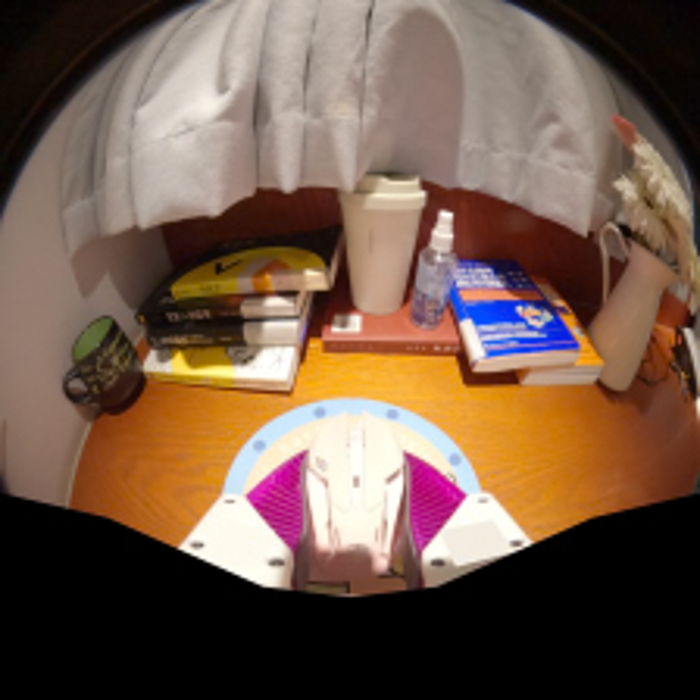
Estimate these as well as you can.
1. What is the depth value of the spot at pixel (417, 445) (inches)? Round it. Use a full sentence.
The picture puts the spot at pixel (417, 445) at a depth of 9 inches.
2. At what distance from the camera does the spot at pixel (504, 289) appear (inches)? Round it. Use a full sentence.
Measured from the camera, the spot at pixel (504, 289) is 13 inches away.
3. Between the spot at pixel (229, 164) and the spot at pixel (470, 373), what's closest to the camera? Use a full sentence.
From the camera's viewpoint, the closer of the spot at pixel (229, 164) and the spot at pixel (470, 373) is the spot at pixel (229, 164).
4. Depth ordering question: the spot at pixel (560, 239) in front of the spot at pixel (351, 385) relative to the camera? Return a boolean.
False
